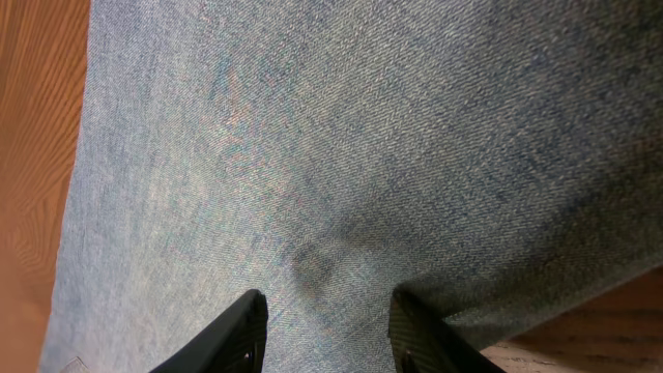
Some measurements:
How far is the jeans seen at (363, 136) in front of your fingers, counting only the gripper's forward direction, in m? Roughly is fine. 0.01
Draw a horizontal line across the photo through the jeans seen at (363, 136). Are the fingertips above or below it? below
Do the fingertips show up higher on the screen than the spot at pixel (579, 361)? yes
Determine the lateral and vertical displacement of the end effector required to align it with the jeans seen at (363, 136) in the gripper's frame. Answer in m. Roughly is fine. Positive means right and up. 0.01, 0.05
